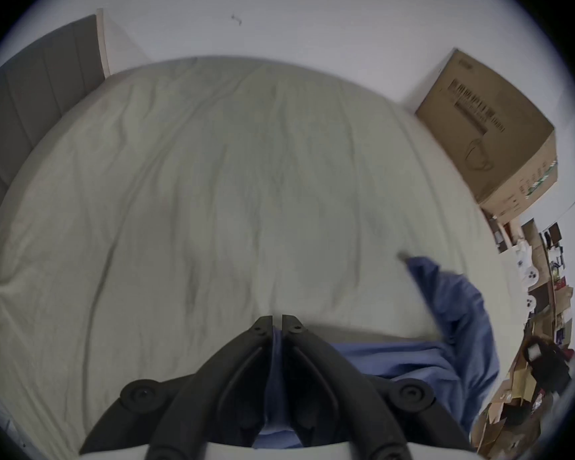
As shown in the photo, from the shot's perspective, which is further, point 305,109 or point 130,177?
point 305,109

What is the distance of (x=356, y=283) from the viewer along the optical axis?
0.182m

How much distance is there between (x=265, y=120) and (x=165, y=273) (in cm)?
26.4

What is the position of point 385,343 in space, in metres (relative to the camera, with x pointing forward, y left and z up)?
(0.154, -0.102, -0.113)

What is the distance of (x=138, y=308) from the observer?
0.117 m

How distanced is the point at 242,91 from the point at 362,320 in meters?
0.436

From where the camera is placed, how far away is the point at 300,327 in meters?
0.090

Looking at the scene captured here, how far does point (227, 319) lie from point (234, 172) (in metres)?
0.155

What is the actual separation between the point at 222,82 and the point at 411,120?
71.3 cm

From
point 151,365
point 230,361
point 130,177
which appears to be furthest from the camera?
point 130,177

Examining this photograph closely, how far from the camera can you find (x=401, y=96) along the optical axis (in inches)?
26.56

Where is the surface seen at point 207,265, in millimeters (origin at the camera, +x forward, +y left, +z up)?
(152, 69, -31)

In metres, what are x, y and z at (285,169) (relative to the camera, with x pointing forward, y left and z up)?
(0.228, 0.003, 0.075)

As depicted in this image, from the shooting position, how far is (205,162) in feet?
0.668

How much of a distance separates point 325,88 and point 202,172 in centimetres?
47.8

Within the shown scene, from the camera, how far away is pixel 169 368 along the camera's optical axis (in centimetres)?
10.3

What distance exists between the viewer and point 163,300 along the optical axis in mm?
128

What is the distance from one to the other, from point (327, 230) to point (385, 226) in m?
0.091

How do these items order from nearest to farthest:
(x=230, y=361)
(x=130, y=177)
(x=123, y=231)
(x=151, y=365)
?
(x=230, y=361) < (x=151, y=365) < (x=123, y=231) < (x=130, y=177)

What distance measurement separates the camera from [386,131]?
399mm

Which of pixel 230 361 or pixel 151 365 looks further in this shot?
pixel 151 365

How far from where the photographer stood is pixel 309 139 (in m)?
0.275
